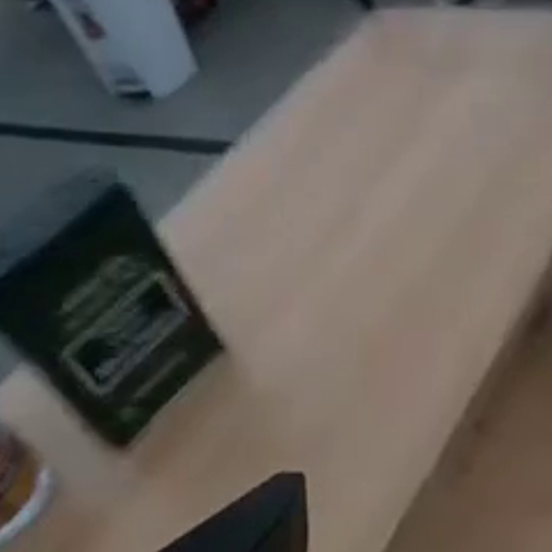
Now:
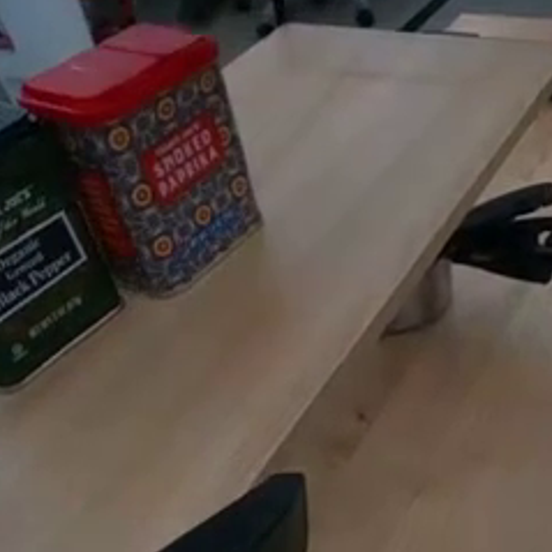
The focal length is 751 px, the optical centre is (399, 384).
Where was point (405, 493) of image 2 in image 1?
[528, 510]
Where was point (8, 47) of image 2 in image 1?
[99, 36]
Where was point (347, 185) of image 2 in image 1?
[451, 200]
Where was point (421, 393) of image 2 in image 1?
[538, 398]
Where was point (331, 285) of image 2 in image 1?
[442, 321]
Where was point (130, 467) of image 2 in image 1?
hidden
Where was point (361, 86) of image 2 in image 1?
[457, 78]
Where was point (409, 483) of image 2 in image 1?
[532, 500]
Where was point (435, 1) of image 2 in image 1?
out of view
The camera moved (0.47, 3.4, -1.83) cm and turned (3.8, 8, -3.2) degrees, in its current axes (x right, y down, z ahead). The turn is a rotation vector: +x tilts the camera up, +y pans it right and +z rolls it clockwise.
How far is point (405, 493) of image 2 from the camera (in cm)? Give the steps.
In image 1: (528, 510)
Lens distortion: small
Corrected for the turn = (528, 510) rotated by (-3.8, -8, 3.2) degrees = (414, 564)
Shift in y = 564 - 493 = 71 px
Pixels from centre = 564 - 384 = 180 px
Depth = (focal length · move down - pixels from centre · move ahead) / shift = (751 · 3.4 - 180 · (-1.83)) / 71 = (2553.4 - (-329.4)) / 71 = 2882.8 / 71 = 40.6 cm
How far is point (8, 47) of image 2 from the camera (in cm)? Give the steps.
In image 1: (99, 36)
Lens distortion: too large to triangulate
Depth by eye ≈ 246.0 cm
